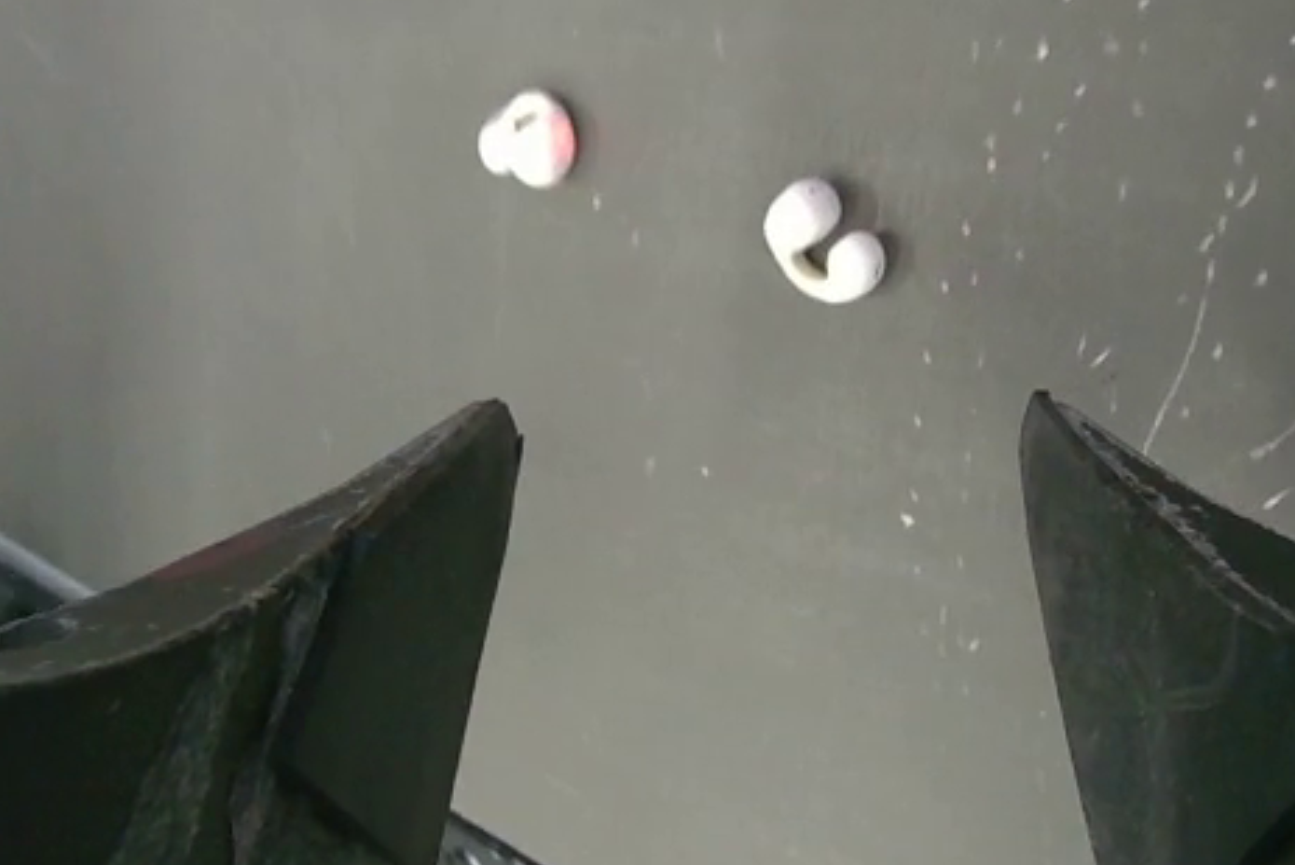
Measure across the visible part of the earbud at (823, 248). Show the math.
Physical span ~ 2.8 cm
Edge pixels: (778, 200), (866, 294)
Apparent span = sqrt((866 - 778)**2 + (294 - 200)**2) = 129 px
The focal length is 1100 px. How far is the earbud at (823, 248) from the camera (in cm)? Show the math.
Distance from the camera = focal length * physical span / apparent span = 1100 * 2.8 / 129 = 23.9 cm
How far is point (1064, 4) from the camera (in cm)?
21.1
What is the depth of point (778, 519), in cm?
25.7
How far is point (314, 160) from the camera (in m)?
0.344
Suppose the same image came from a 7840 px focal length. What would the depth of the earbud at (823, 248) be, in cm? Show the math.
Distance from the camera = focal length * physical span / apparent span = 7840 * 2.8 / 129 = 170.2 cm
